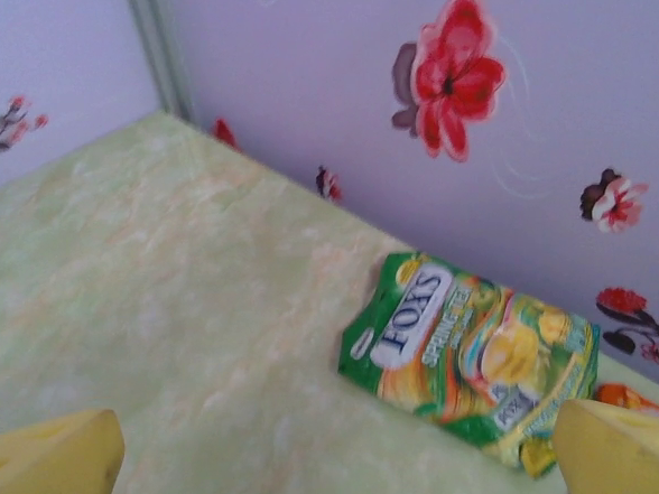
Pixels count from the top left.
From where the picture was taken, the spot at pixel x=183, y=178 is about 47 cm away.
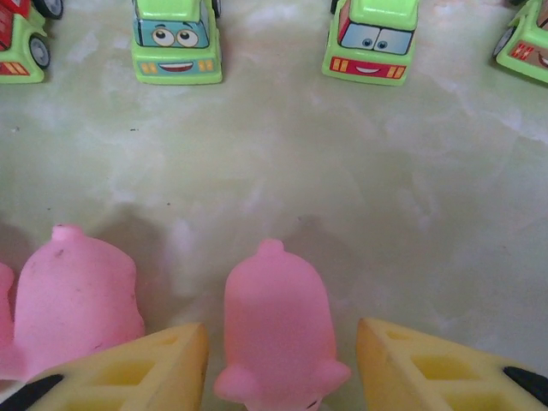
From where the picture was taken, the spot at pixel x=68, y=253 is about 9 cm away.
